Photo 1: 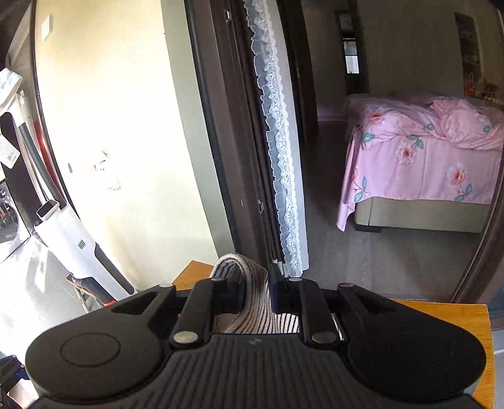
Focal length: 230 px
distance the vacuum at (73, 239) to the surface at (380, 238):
138.9 cm
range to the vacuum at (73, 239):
56.5 cm
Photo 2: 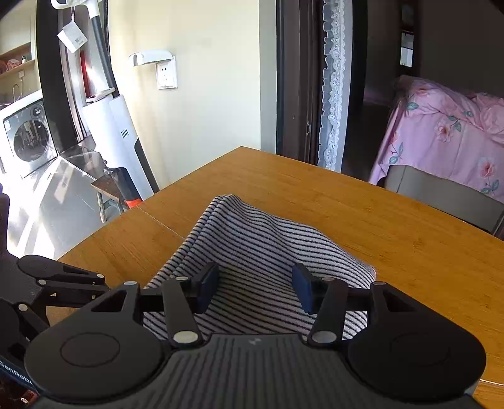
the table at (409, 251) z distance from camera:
24.7 cm
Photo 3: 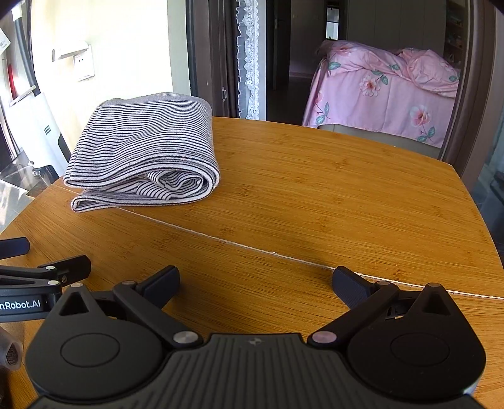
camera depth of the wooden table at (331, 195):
22.6 cm
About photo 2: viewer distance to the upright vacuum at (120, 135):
62.5 cm
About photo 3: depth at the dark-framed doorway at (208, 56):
51.4 cm
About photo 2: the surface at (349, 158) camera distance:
164.3 cm
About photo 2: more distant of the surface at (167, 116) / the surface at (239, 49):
the surface at (167, 116)
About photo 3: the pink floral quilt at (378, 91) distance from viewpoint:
89.8 cm
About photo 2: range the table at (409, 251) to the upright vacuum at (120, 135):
78.4 cm
